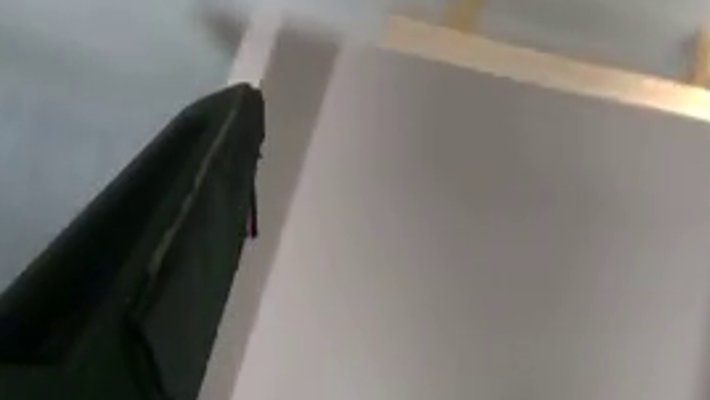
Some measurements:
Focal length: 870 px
Estimate, in the real 3D scene, the distance from pixel (x=14, y=226) to pixel (x=502, y=321). (in cm)
66.1 cm

Estimate, in the real 3D scene, the distance from pixel (x=621, y=385) to pixel (x=570, y=154). (in cm)
16.5 cm

Estimate, in the real 3D scene, the distance from pixel (x=613, y=308) to pixel (x=552, y=279). (in cm)
4.7 cm

Which is nearest the camera out of pixel (x=570, y=154) and pixel (x=14, y=226)?
pixel (x=570, y=154)

In this picture, how far from the camera is pixel (x=698, y=364) (cm)?
56.4 cm

